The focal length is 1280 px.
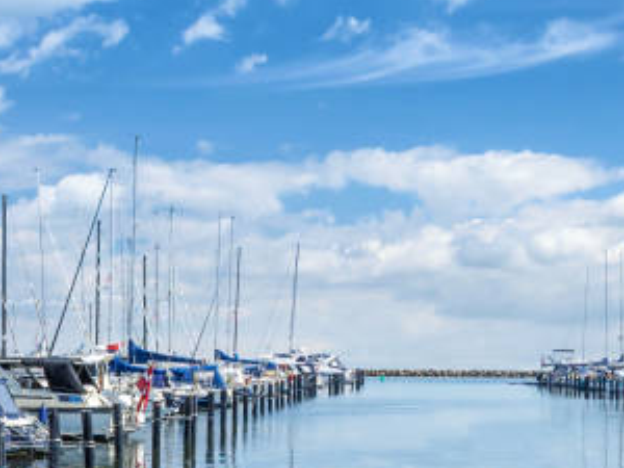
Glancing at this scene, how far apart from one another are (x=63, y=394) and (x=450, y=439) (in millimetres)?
20972

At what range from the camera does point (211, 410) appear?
201ft

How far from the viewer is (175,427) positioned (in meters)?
73.0

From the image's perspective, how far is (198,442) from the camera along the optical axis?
6236 cm

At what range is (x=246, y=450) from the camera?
187 ft

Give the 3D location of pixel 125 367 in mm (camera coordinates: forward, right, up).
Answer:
(76046, -10736, -7721)

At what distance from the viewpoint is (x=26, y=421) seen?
4610 centimetres

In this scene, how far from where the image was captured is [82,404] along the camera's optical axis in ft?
177

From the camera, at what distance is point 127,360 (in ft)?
262

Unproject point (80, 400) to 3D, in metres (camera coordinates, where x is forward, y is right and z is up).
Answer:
(54.49, -9.55, -6.89)

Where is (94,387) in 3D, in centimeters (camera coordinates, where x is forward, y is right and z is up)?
(5743, -944, -672)

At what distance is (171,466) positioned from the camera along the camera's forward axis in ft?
158

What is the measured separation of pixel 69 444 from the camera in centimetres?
5415
